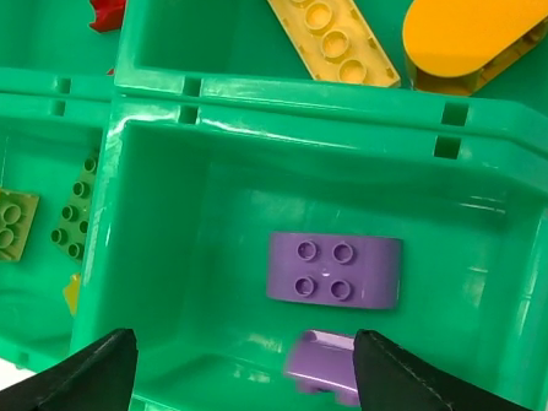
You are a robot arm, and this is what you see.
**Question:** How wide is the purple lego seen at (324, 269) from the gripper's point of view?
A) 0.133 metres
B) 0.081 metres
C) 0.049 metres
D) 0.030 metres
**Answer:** D) 0.030 metres

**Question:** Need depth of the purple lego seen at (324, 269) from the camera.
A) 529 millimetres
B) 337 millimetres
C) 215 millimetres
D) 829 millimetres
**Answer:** C) 215 millimetres

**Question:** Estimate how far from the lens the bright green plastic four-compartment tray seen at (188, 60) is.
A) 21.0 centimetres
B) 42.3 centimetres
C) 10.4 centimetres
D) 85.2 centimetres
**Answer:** A) 21.0 centimetres

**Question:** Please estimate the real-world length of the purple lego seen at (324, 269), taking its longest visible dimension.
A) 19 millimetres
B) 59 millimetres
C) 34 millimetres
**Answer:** B) 59 millimetres

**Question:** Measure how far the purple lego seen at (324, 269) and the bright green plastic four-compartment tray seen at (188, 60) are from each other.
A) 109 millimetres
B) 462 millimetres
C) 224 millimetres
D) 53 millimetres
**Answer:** A) 109 millimetres

